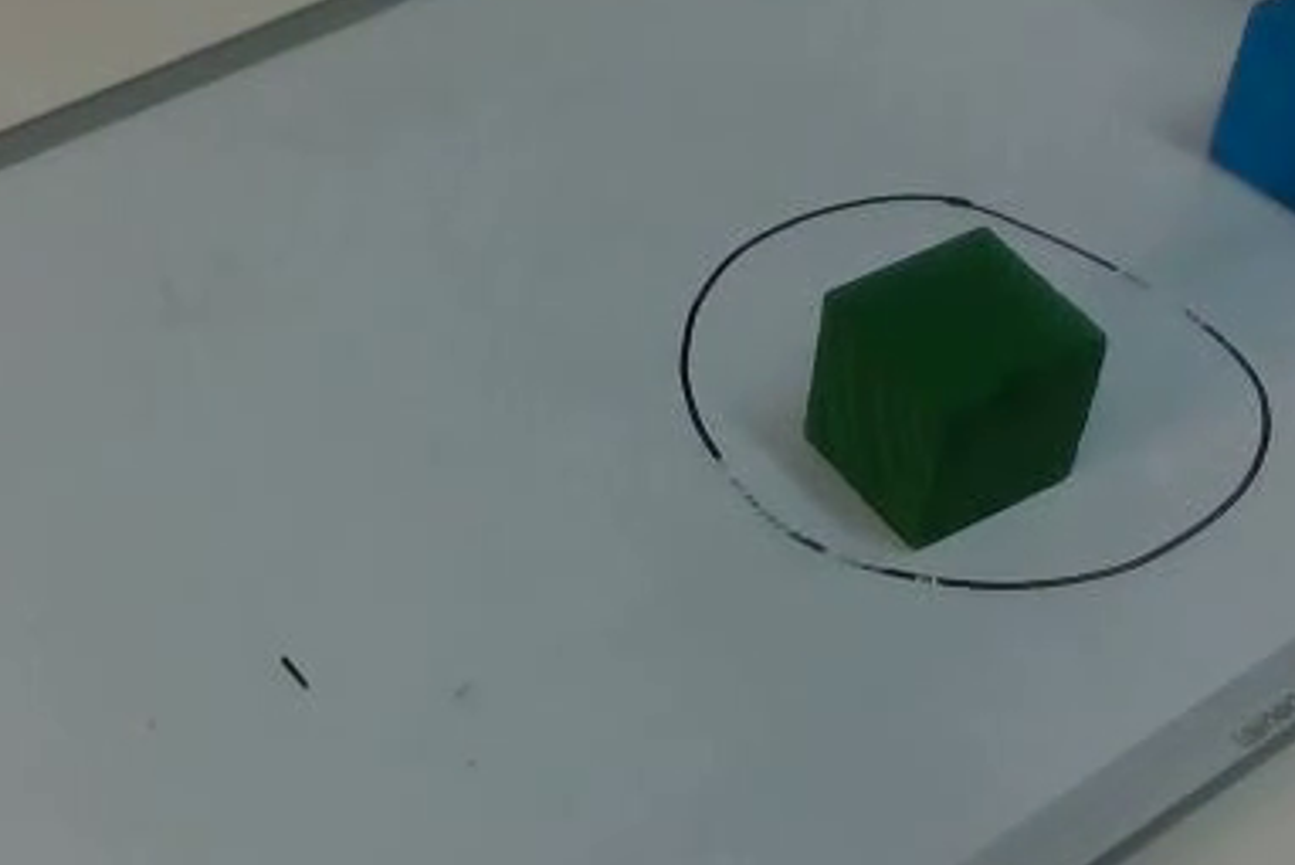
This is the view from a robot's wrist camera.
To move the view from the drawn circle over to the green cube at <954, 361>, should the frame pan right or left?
left

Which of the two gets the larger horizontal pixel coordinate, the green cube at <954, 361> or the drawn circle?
the drawn circle

